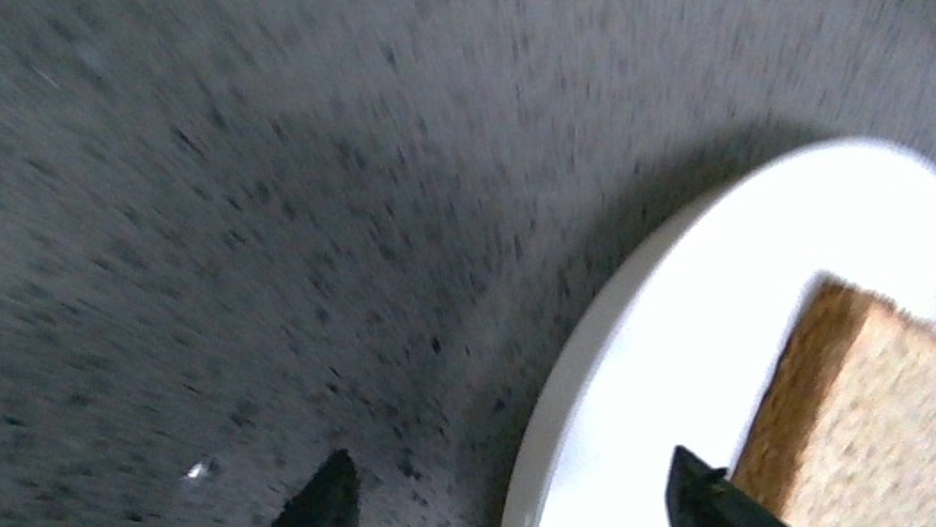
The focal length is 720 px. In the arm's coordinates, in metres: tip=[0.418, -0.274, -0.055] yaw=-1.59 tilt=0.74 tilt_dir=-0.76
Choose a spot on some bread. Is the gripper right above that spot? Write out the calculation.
Bread: at (901, 477)
Going straight down, the gripper lands at: (391, 442)
Error right in the picture ≈ 0.128 m
Error up in the picture ≈ -0.013 m
Picture right, in the arm's axes = (cos(yaw), sin(yaw)) = (cos(-1.59), sin(-1.59)) = (-0.019, -1.000)
Picture up, in the arm's axes = (-sin(yaw), cos(yaw)) = (1.000, -0.019)
Move = error right × picture right + error up × picture up = 0.128 × (-0.019, -1.000) + (-0.013) × (1.000, -0.019) = (-0.015, -0.128) m
New position = tip + move = (0.418, -0.274) + (-0.015, -0.128) = (0.403, -0.402) m
Distance to move = √((-0.015)² + (-0.128)²) = 0.129 m
Lined up (within 0.02 m)? 0.129 ≥ 0.02, so no
